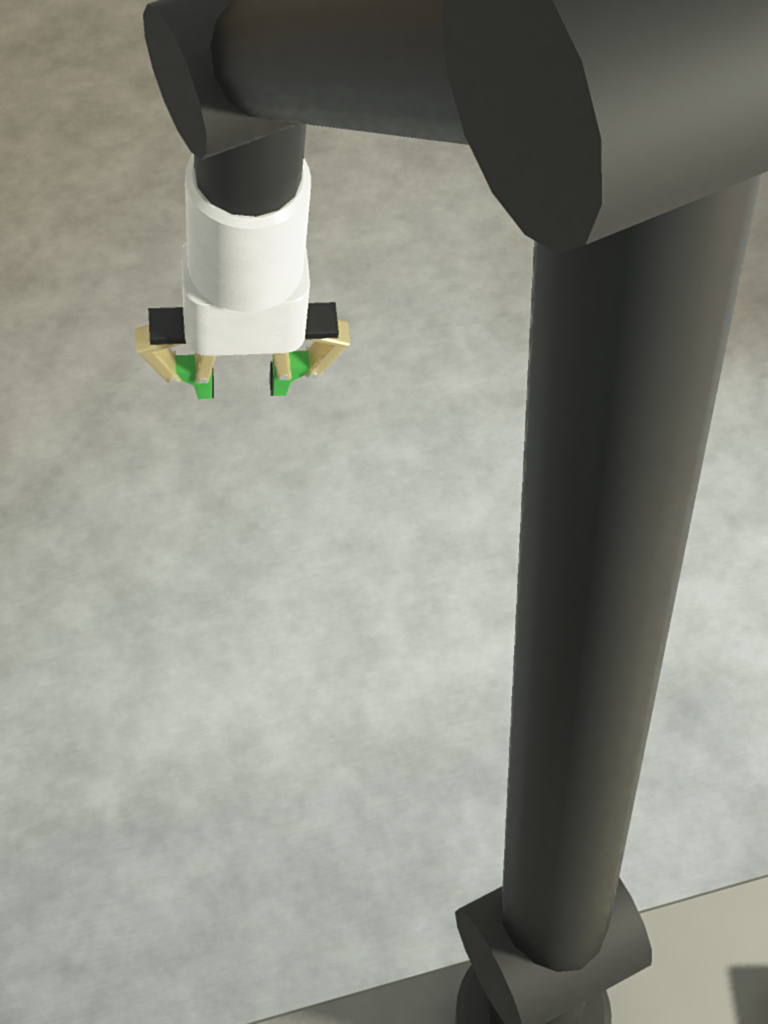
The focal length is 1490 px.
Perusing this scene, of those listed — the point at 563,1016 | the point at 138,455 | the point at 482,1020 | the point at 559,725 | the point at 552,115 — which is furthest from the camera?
the point at 138,455

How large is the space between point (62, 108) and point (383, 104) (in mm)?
2050

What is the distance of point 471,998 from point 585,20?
1.966ft

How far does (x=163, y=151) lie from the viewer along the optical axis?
88.63 inches

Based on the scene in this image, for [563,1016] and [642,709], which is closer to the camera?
[642,709]

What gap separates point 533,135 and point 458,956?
1398 mm

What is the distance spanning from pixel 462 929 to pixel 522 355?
1423 millimetres

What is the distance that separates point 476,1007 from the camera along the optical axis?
75.2cm

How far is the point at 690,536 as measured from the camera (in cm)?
185.6

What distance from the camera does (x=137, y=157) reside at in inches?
88.38

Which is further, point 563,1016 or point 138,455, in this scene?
point 138,455

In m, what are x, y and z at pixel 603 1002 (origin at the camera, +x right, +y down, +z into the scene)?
(0.111, 0.247, 0.752)

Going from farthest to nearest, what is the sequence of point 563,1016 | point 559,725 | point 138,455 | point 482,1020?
point 138,455
point 482,1020
point 563,1016
point 559,725

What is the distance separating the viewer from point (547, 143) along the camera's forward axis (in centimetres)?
27.6

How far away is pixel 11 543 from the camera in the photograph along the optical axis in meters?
1.864

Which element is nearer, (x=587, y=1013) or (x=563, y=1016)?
(x=563, y=1016)

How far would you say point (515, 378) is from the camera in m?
1.999

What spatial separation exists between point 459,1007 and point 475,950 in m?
0.116

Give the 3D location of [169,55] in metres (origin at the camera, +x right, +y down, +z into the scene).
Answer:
(-0.080, -0.171, 0.559)

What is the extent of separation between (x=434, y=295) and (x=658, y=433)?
1.759 m

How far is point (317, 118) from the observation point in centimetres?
46.3

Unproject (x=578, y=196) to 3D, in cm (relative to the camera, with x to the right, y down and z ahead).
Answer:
(3.6, -5.8, 27.3)

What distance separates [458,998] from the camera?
2.486 ft
